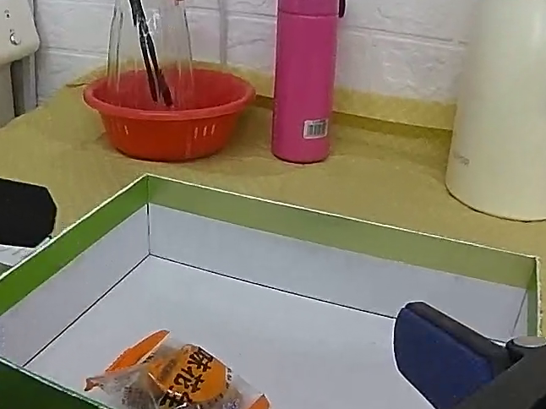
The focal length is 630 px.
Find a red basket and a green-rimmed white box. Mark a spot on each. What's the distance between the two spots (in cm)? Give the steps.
Red basket: pixel (137, 132), depth ~ 63.2 cm
Green-rimmed white box: pixel (297, 296), depth ~ 42.7 cm
Offset in the image plane ~ 17.6 cm
Depth offset = 63.2 - 42.7 = 20.5 cm
Total distance = sqrt(offset in the image plane**2 + depth offset**2) = sqrt(17.6**2 + 20.5**2) = 27.0 cm
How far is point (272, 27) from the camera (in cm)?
72.1
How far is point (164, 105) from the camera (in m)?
0.683
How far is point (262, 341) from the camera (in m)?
0.384
